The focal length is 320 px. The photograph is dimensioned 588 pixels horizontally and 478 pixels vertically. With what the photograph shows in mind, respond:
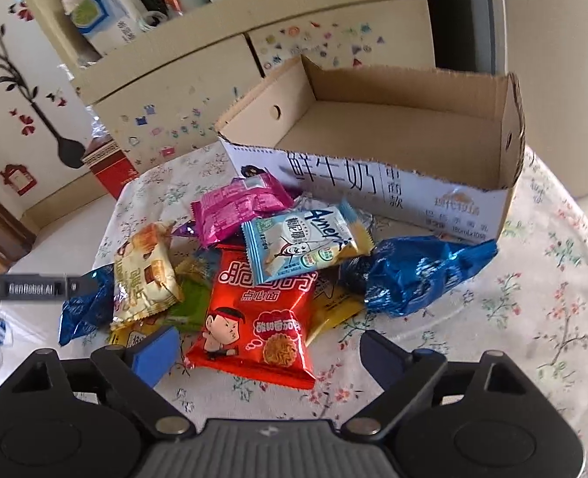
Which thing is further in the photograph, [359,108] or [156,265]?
[359,108]

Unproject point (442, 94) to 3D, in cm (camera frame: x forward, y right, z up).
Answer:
(34.0, 18.4, 17.8)

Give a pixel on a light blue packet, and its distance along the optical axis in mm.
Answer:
(301,238), 231 mm

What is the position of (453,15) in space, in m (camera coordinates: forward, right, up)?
(0.396, 0.274, 0.375)

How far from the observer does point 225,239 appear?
26.6cm

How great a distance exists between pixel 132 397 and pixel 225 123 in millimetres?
313

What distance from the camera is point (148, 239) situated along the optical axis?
0.30 metres

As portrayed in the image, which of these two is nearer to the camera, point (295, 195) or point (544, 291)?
point (544, 291)

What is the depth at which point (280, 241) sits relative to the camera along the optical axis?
0.23m

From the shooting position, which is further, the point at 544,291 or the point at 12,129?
the point at 12,129

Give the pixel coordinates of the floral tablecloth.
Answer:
(518,307)

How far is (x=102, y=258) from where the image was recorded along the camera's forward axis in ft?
1.25

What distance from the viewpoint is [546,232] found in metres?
0.23

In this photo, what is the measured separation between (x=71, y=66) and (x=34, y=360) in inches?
19.76

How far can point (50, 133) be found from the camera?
87.3 centimetres

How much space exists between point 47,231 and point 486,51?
1.60 metres

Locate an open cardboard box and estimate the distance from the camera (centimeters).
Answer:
(409, 185), 23.8 centimeters

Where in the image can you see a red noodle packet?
(257, 320)

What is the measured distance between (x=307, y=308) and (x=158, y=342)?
0.12 metres

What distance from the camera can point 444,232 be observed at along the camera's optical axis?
0.841ft

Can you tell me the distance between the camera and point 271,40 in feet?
1.26
